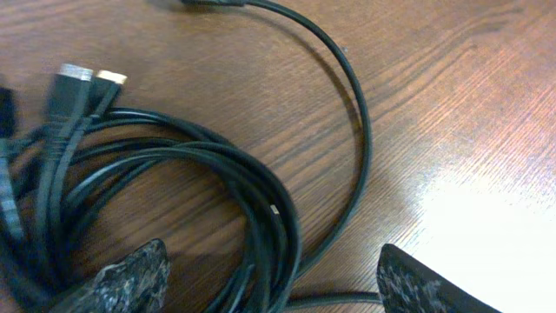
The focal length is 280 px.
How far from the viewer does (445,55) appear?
0.798 ft

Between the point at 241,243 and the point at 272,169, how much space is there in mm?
46

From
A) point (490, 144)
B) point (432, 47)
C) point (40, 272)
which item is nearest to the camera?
point (40, 272)

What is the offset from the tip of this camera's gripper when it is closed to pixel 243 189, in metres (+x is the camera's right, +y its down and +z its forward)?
(-0.016, -0.017, 0.046)

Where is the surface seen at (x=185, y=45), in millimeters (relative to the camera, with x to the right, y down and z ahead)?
(-62, -74, 186)

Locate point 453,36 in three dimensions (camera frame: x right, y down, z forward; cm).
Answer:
(16.0, -11.0, 25.5)

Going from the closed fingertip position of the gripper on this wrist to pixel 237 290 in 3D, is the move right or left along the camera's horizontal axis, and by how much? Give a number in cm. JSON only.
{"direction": "left", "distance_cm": 1.8}

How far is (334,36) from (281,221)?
155mm

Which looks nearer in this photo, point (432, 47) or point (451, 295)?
point (451, 295)

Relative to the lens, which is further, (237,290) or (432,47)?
(432,47)

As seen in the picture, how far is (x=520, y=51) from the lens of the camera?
271mm

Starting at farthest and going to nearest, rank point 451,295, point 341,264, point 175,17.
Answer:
point 175,17 → point 341,264 → point 451,295

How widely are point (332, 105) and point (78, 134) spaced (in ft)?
0.490

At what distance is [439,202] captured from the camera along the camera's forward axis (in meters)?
0.192

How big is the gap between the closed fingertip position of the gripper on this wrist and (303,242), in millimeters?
70

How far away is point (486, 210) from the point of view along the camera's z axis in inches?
7.86

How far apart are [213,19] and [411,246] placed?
0.202 metres

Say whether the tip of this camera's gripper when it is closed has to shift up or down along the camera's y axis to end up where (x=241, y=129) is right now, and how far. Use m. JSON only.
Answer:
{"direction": "up", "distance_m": 0.051}

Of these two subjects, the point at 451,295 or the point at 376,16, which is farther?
the point at 376,16

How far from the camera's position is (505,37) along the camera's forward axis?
272 millimetres

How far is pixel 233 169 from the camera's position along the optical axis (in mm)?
141

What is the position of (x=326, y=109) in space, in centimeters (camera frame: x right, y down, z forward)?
(3.3, -3.3, 19.5)

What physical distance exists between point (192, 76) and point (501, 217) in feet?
0.776

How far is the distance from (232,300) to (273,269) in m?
0.024

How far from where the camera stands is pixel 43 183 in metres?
0.121

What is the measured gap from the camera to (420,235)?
0.181 m

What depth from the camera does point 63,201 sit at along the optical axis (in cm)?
12.8
